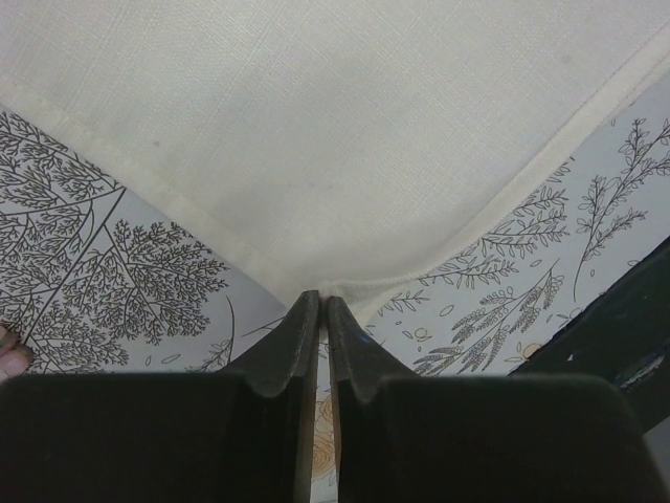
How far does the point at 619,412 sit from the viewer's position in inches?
1.27

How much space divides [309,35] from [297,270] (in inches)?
3.50

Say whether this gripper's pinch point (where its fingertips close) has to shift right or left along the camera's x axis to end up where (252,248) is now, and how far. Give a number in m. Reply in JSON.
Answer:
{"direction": "left", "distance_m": 0.029}

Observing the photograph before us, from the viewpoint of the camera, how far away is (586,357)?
227 mm

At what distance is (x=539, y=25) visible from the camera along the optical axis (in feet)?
0.477

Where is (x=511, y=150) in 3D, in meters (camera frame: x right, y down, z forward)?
(0.074, -0.042, 0.164)

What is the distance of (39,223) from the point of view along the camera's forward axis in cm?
15.0

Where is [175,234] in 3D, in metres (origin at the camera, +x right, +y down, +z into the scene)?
(-0.059, -0.008, 0.159)

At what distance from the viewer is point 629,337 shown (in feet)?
0.740

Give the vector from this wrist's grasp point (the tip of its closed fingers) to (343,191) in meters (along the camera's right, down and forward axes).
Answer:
(0.008, -0.043, 0.012)

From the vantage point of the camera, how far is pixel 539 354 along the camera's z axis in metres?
0.220

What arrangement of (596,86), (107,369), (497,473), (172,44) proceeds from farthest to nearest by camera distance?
(107,369), (596,86), (172,44), (497,473)

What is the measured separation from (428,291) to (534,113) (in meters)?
0.086

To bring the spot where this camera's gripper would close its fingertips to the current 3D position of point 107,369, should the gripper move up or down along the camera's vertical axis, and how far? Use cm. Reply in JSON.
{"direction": "down", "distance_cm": 3.3}

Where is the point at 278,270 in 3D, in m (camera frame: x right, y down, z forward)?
(-0.020, 0.007, 0.173)

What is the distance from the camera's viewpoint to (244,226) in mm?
163

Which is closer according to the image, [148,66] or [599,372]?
[148,66]

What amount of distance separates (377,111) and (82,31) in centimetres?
9.9

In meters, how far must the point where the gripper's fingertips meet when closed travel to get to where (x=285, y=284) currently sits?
0.032

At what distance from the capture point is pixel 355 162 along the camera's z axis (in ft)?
0.516

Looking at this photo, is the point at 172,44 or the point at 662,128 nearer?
the point at 172,44

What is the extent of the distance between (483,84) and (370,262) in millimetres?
81

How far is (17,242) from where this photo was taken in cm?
15.1

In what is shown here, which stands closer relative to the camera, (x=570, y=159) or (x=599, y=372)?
(x=570, y=159)

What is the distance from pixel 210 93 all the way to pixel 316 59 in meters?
0.038

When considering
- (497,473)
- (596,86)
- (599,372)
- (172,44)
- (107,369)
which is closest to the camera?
(497,473)

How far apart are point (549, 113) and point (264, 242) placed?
12.4 centimetres
